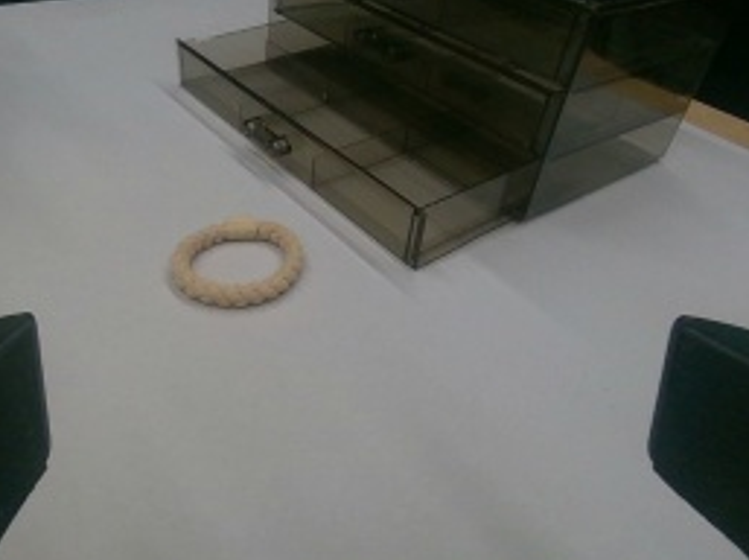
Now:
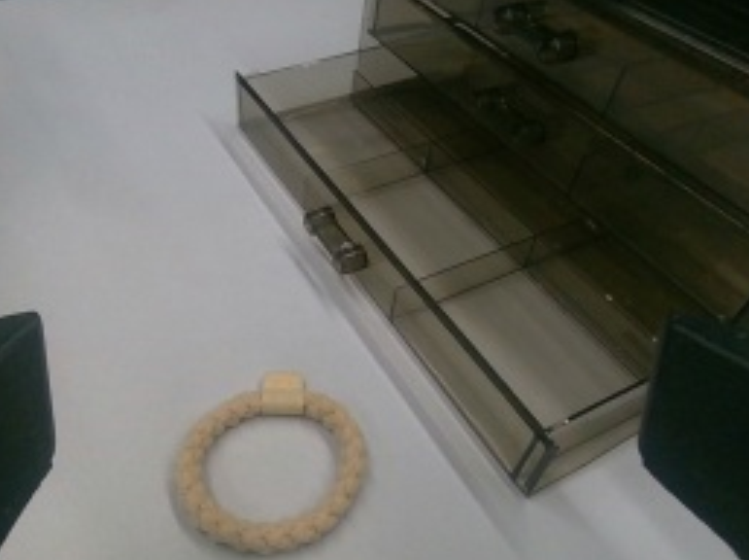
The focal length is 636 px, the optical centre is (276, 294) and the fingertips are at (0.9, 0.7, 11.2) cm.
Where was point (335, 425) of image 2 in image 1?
[279, 237]
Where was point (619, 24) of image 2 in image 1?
out of view
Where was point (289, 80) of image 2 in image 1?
[219, 44]
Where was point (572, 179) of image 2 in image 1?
[426, 78]
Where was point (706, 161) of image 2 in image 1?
[499, 42]
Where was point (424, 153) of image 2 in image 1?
[325, 90]
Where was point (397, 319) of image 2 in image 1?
[317, 187]
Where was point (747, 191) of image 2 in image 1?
[523, 54]
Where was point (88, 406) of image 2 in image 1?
[98, 246]
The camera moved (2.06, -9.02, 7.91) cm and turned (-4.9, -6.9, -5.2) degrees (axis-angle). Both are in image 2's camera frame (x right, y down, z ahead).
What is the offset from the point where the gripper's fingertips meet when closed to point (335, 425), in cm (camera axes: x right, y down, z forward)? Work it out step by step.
In image 1: (279, 237)
Lens distortion: small
With the camera's turn undone = (279, 237) rotated by (4.9, 6.9, 5.2) degrees = (364, 185)
Shift in y = 185 - 425 = -240 px
Pixels from centre = 185 - 294 = -109 px
Depth = (focal length * move down - pixels from centre * move ahead) / shift = (636 * (-9.02) - (-109) * 7.91) / (-240) = (-5736.72 - (-862.19)) / (-240) = -4874.53 / (-240) = 20.3 cm
Right of the camera = (x - centre x) * depth / focal length = (335 - 276) * 20.3 / 636 = 1.9 cm
Down from the camera = (y - centre y) * depth / focal length = (425 - 294) * 20.3 / 636 = 4.2 cm
Offset = (right, down, depth) - fingertips = (1.9, 4.2, 20.3) - (0.9, 0.7, 11.2) = (1.0, 3.5, 9.1) cm
Between the fingers? no
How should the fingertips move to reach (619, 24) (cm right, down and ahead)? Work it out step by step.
In image 1: out of view, so can't triangulate
Depth by eye ≈ 20.1 cm
Right of the camera ≈ 11.0 cm
Down from the camera ≈ -8.6 cm
Offset = (right, down, depth) - fingertips = (11.0, -8.6, 20.1) - (0.9, 0.7, 11.2) = (10.1, -9.3, 8.9) cm
Between the fingers? no
